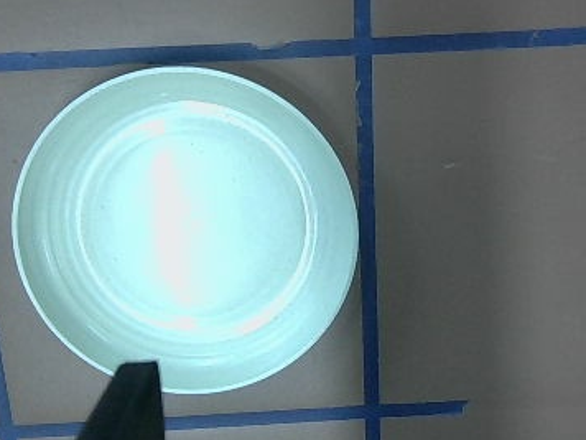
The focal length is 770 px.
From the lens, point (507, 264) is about 47.8 cm away.
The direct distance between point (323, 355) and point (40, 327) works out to 17.9 cm.
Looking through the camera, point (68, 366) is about 50.2 cm away.
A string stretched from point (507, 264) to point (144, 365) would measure 37.2 cm.
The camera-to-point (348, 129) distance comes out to 45.4 cm.
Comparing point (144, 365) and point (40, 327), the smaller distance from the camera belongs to point (144, 365).
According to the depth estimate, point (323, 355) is 49.8 cm from the camera.
